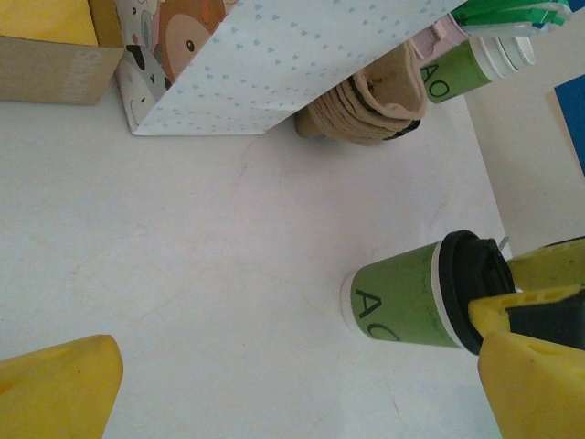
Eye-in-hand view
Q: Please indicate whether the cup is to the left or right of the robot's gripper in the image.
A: Right
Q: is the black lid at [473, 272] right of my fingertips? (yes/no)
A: Yes
